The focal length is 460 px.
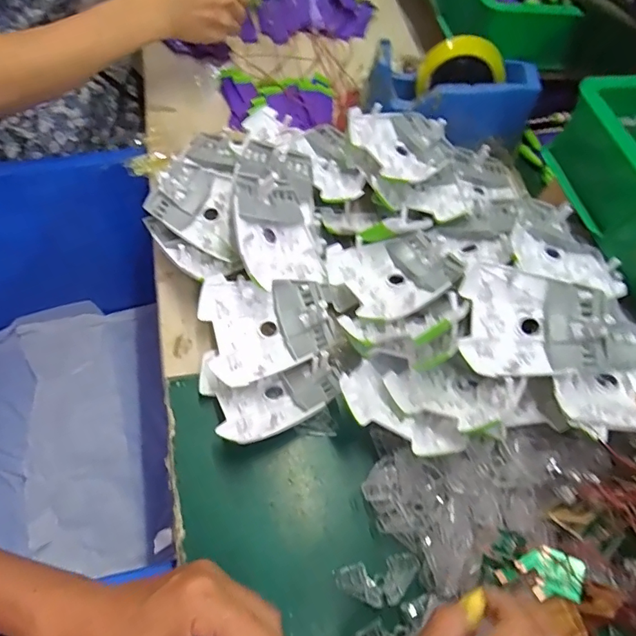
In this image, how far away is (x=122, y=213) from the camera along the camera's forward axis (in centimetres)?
64.1

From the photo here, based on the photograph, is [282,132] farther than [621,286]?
Yes

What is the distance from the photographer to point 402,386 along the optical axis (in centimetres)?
38.0

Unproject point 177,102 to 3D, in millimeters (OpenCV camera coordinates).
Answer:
(-170, -262, 558)

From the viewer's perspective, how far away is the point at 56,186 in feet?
1.872

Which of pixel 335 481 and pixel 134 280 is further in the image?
pixel 134 280

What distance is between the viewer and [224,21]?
0.507 m

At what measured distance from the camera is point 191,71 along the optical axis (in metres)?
0.590

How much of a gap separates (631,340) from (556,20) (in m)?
0.392

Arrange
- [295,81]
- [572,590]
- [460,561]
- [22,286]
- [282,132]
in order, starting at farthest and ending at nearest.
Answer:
[22,286]
[295,81]
[282,132]
[460,561]
[572,590]

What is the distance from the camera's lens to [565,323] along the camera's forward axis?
0.371 metres

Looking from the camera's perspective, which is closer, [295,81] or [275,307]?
[275,307]

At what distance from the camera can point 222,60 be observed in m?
0.620

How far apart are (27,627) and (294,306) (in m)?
0.282

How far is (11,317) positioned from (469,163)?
76.1 centimetres

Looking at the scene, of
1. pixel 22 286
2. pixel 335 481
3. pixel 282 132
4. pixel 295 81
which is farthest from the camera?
pixel 22 286

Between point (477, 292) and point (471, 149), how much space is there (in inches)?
10.01

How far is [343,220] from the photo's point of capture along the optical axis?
47.6 cm

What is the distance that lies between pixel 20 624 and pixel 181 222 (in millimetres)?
328

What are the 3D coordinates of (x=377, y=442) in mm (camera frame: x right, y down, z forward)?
(51, 107, 393)

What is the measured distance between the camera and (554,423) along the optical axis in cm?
37.1

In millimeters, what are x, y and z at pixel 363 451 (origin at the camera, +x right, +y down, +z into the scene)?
(39, 115, 399)

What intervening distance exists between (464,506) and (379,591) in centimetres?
8.9
